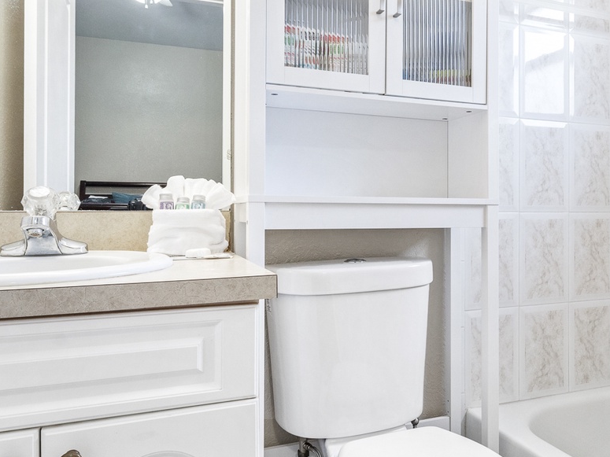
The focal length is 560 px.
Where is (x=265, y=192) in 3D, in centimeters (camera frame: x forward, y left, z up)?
(148, 9, 10)

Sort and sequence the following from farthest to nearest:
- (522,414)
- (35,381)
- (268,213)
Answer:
(522,414) → (268,213) → (35,381)

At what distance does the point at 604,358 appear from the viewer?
1811mm

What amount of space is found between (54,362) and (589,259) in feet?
5.29

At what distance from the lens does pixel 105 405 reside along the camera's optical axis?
90 centimetres

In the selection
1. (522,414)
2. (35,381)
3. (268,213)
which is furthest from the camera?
(522,414)

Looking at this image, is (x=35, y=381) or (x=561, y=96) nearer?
(x=35, y=381)

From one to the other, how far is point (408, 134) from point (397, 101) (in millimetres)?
287

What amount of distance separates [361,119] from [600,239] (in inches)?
37.2

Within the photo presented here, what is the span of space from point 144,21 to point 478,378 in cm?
139

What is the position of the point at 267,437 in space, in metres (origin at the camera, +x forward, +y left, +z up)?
(1.55, 0.09, -0.56)

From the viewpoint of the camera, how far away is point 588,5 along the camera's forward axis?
5.78 feet

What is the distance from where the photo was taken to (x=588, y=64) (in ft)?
5.81

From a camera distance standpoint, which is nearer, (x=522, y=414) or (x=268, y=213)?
(x=268, y=213)

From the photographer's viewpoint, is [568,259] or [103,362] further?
[568,259]

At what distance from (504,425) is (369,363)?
0.50 metres

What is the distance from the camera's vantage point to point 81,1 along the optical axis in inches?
56.0

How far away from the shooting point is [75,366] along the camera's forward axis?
880 mm

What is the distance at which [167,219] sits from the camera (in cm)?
135

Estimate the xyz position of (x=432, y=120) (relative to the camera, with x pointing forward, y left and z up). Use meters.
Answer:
(1.69, -0.41, 0.34)

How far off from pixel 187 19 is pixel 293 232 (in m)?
0.62

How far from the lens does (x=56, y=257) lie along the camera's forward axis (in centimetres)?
120

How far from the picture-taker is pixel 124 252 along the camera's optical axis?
128 centimetres
